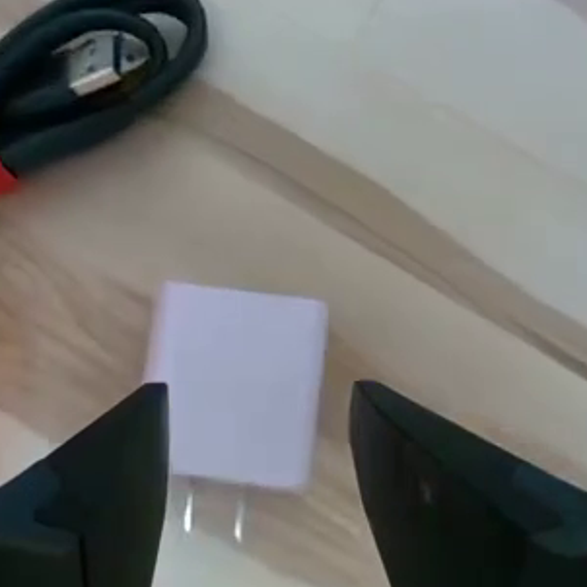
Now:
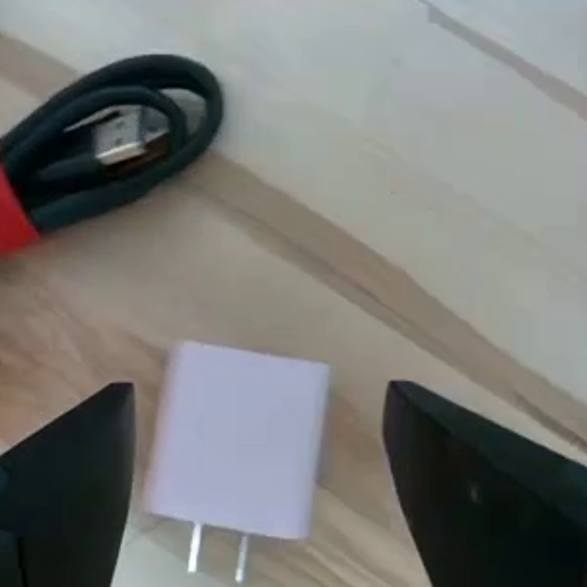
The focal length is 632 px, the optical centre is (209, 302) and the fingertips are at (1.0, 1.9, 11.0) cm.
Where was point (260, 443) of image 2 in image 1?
[253, 388]
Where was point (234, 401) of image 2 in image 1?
[224, 344]
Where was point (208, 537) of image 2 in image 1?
[203, 491]
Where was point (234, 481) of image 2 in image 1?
[226, 429]
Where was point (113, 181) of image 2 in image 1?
[88, 114]
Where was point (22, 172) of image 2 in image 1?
out of view
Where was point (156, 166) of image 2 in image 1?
[134, 95]
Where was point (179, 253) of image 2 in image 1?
[162, 191]
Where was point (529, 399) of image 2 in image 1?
[540, 333]
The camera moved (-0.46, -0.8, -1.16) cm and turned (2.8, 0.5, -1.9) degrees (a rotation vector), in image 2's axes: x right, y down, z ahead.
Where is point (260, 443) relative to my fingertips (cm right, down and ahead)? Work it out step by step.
Match in image 1: (253, 388)
Lens distortion: small
Corrected for the turn = (253, 388) rotated by (-2.8, -0.5, 1.9) degrees = (244, 421)
Shift in y = 421 - 443 = -22 px
Pixels from centre = 421 - 302 = 119 px
Depth = (focal length * move down - pixels from centre * move ahead) / shift = (632 * (-0.8) - 119 * (-1.16)) / (-22) = (-505.6 - (-138.04)) / (-22) = -367.56 / (-22) = 16.7 cm
Right of the camera = (x - centre x) * depth / focal length = (260 - 209) * 16.7 / 632 = 1.3 cm
Down from the camera = (y - centre y) * depth / focal length = (443 - 302) * 16.7 / 632 = 3.7 cm
Offset = (right, down, depth) - fingertips = (1.3, 3.7, 16.7) - (1.0, 1.9, 11.0) = (0.3, 1.8, 5.7) cm
Would the fingertips close on that exact spot? no
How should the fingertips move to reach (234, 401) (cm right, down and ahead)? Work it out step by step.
Match in image 1: (224, 344)
Lens distortion: small
Corrected for the turn = (224, 344) rotated by (-2.8, -0.5, 1.9) degrees = (217, 376)
Shift in y = 376 - 401 = -25 px
Pixels from centre = 376 - 302 = 74 px
Depth = (focal length * move down - pixels from centre * move ahead) / shift = (632 * (-0.8) - 74 * (-1.16)) / (-25) = (-505.6 - (-85.84)) / (-25) = -419.76 / (-25) = 16.8 cm
Right of the camera = (x - centre x) * depth / focal length = (234 - 209) * 16.8 / 632 = 0.7 cm
Down from the camera = (y - centre y) * depth / focal length = (401 - 302) * 16.8 / 632 = 2.6 cm
Offset = (right, down, depth) - fingertips = (0.7, 2.6, 16.8) - (1.0, 1.9, 11.0) = (-0.3, 0.7, 5.8) cm
Would the fingertips close on that exact spot? no
